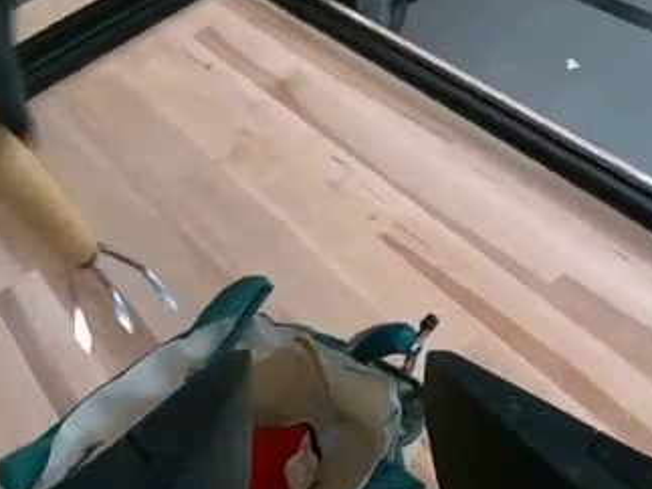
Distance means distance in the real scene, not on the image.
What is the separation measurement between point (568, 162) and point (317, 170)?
199mm

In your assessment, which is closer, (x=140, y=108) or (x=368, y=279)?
(x=368, y=279)

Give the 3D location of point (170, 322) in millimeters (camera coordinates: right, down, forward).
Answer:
(-118, 59, 489)

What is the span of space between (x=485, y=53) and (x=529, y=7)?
0.849ft

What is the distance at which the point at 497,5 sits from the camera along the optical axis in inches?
81.41

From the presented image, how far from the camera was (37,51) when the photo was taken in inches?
28.02

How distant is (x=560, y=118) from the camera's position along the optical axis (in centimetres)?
172.8

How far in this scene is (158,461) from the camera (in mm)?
66

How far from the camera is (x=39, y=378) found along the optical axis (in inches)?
18.57

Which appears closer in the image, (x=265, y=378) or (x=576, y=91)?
(x=265, y=378)

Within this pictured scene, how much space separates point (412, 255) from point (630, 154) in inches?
52.35

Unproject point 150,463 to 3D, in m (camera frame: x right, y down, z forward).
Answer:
(-0.018, 0.022, 0.065)

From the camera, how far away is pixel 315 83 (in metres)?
0.635

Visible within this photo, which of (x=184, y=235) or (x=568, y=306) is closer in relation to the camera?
(x=568, y=306)

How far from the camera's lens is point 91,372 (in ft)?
1.541

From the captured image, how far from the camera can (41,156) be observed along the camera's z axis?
0.626 m

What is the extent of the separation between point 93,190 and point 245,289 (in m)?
0.328

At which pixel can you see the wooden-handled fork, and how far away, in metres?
[43,203], 0.185 metres
